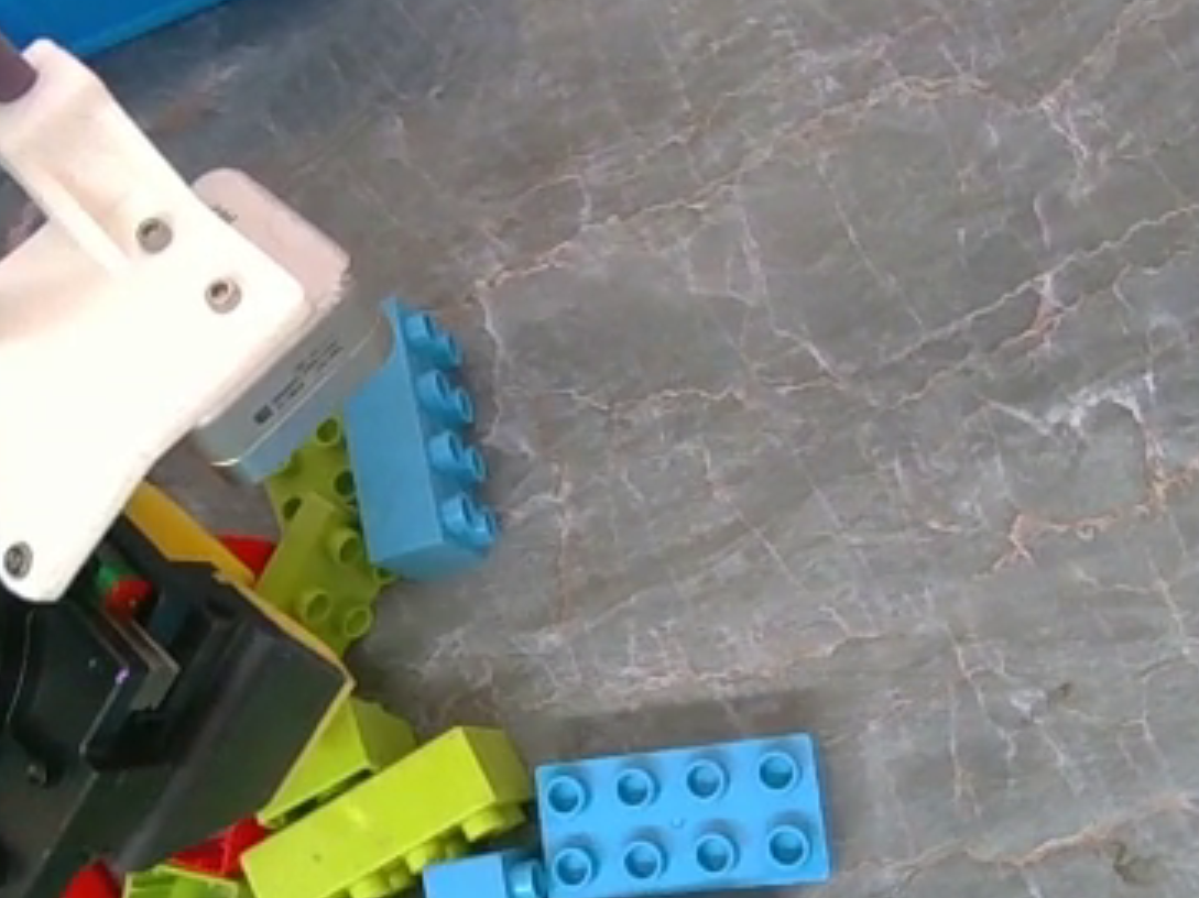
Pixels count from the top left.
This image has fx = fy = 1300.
Q1. In a horizontally flipped copy of this photo, is the lime brick at pixel (457,794) to the left or right of the light-blue brick at pixel (678,820)?
a) right
b) left
A1. a

Q2. From the camera's view, would pushing the lime brick at pixel (457,794) on its right side make it slide toward the light-blue brick at pixel (678,820)?
a) no
b) yes
A2. a

